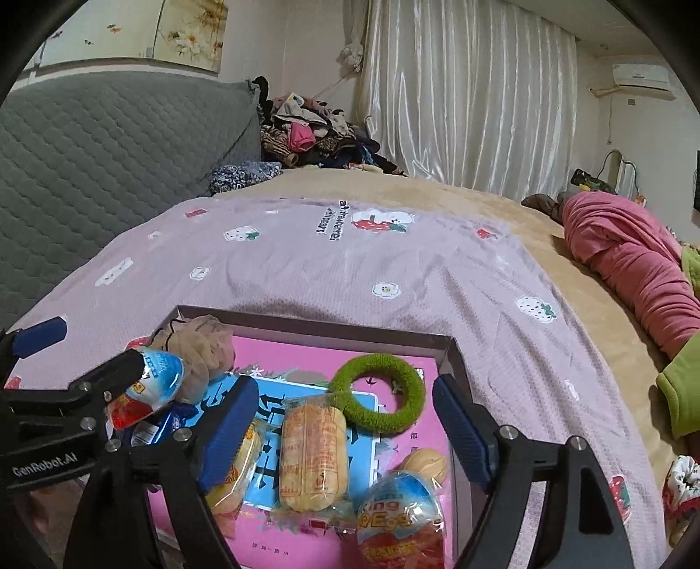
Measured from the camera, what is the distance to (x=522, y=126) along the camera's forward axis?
171.1 cm

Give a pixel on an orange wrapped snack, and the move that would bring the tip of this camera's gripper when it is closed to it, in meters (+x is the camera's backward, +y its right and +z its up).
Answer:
(313,455), offset (-0.022, -0.023, -0.059)

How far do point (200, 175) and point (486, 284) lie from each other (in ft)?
3.511

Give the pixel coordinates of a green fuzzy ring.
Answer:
[379, 398]

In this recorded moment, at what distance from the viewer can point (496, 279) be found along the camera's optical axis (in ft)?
1.296

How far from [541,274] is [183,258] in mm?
669

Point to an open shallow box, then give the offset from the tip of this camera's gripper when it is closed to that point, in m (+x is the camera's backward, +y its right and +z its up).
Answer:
[306,326], offset (-0.137, -0.042, 0.016)

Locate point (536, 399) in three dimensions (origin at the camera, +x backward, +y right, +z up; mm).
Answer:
(-214, 194, -96)

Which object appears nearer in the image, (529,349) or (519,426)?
(519,426)

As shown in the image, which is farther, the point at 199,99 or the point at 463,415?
the point at 199,99

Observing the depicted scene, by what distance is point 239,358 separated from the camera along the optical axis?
0.825 ft

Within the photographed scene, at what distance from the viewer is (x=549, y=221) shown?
0.973 meters

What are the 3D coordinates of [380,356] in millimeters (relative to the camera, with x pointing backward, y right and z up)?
(-240, 30, -45)

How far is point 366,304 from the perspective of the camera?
32.2cm

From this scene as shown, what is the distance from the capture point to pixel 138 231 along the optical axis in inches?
19.44

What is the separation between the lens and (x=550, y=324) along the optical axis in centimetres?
31.1

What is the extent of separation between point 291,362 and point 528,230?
2.835 ft

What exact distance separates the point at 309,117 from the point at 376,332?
1.736 metres

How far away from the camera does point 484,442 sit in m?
0.068

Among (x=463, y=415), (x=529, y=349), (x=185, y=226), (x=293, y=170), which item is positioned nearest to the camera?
(x=463, y=415)
